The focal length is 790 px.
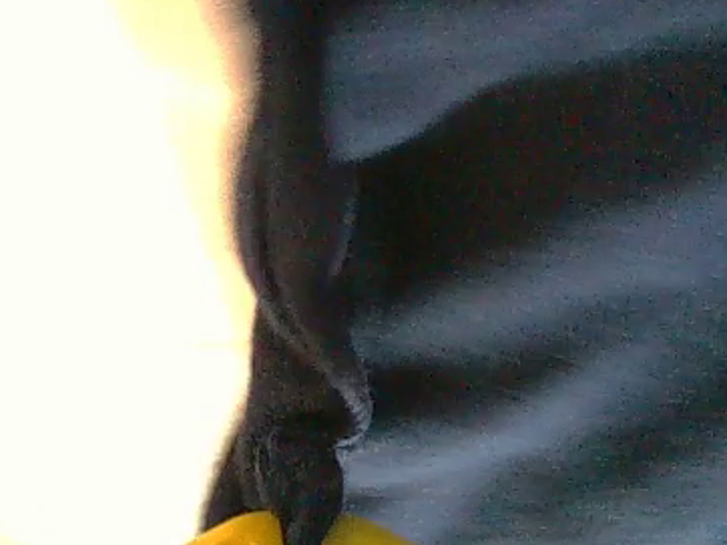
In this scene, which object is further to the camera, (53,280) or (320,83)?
(53,280)

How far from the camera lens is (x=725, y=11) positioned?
8.6 centimetres

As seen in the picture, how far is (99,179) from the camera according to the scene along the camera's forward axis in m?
0.12

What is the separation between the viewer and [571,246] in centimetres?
10.2

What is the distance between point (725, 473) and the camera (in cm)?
11.0

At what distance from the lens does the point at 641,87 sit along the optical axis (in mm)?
92

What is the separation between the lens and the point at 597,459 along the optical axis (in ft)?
0.38

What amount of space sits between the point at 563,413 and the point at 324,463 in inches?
1.38

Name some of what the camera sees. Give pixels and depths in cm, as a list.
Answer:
- navy cloth (296, 457): 10.9 cm

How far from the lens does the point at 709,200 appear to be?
0.10 meters

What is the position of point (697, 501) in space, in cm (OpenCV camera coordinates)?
(4.6, 3.2, 11.3)

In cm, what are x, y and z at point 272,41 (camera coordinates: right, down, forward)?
(-1.2, -2.9, 9.9)

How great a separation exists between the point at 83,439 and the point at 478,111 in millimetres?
101

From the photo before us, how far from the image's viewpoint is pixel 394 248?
111 mm

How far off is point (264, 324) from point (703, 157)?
0.213 feet

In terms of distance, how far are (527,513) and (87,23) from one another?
0.322ft
